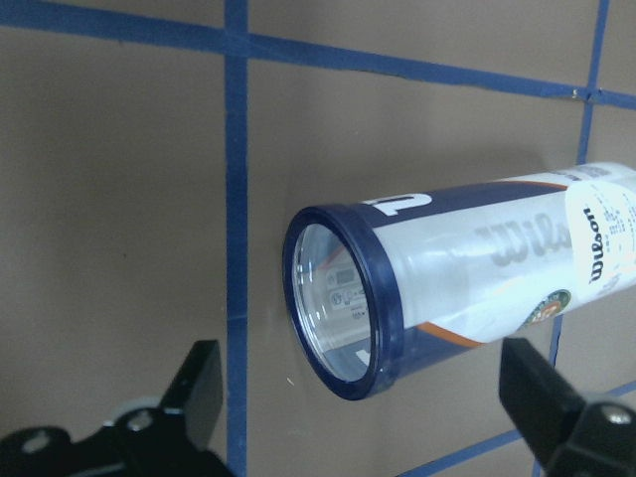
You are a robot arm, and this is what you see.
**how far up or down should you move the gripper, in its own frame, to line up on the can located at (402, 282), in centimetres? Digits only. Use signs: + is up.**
2.2

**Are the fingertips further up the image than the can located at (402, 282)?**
no

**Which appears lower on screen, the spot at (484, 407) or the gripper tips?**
the spot at (484, 407)

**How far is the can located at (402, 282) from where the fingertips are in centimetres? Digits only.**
2.7

